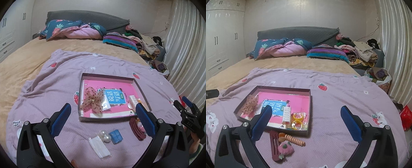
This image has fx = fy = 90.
> Which is closest to the camera between the white comb clip @ x=287, y=114 and the orange beaded clip @ x=293, y=139?
The orange beaded clip.
> Compute the depth difference, the maroon barrette @ x=273, y=143 minus the pink pom clip @ x=285, y=149.
2.7 cm.
> Tell me the distance between the camera and the spot at pixel x=304, y=14.
167.3 cm.
